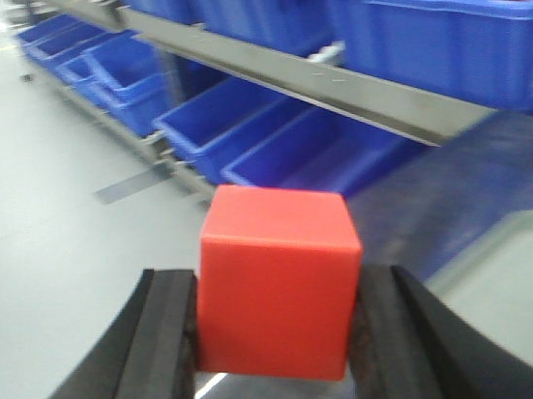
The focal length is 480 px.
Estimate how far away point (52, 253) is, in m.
1.70
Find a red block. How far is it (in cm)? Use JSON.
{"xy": [281, 249], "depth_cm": 10.3}
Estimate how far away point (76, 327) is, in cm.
140.6
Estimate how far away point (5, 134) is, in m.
2.62
